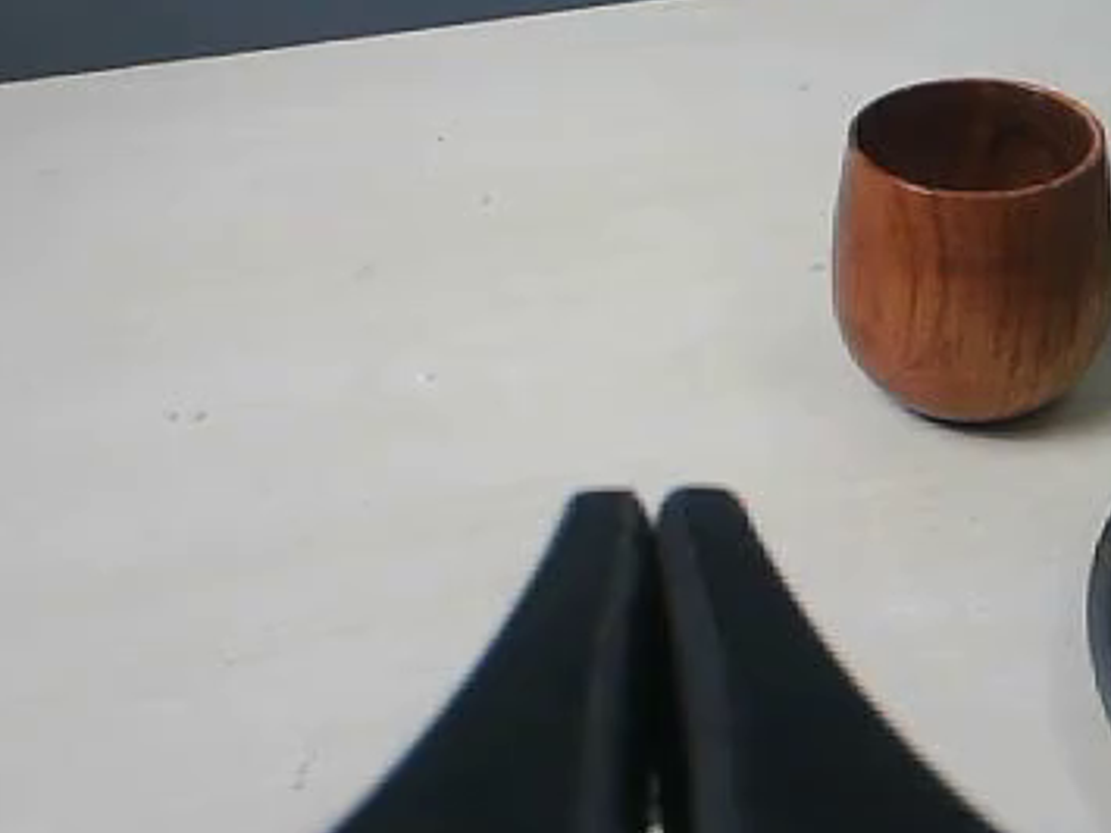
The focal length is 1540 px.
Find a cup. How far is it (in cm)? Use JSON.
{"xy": [940, 252], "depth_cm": 38.0}
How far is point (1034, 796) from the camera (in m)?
0.318
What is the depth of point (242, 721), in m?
0.351
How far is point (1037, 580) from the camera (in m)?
0.370
